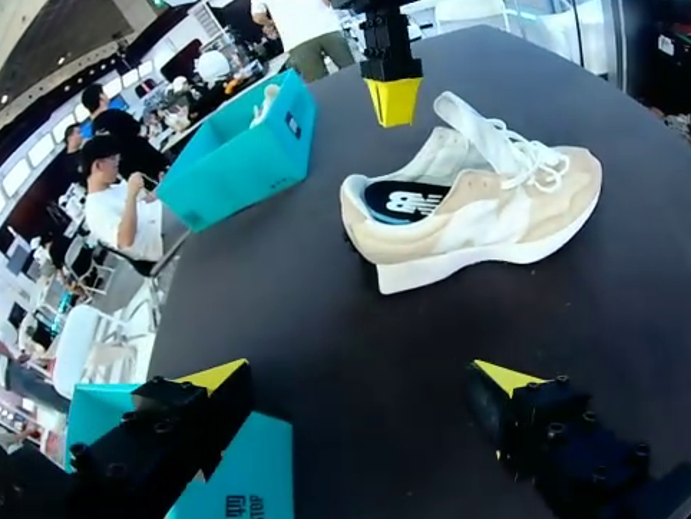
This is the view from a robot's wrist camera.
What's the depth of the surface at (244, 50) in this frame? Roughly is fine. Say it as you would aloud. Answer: Four thousand two hundred fifty millimetres.
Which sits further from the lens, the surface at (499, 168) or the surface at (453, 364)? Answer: The surface at (453, 364).
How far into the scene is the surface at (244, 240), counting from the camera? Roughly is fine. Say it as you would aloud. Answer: Five hundred fifteen millimetres.
